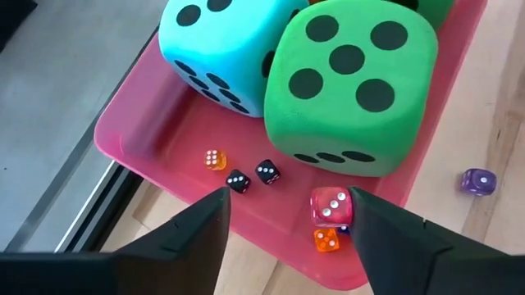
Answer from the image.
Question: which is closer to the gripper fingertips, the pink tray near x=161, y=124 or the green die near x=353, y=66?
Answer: The green die.

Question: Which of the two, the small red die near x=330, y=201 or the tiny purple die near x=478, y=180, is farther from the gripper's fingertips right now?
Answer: The tiny purple die.

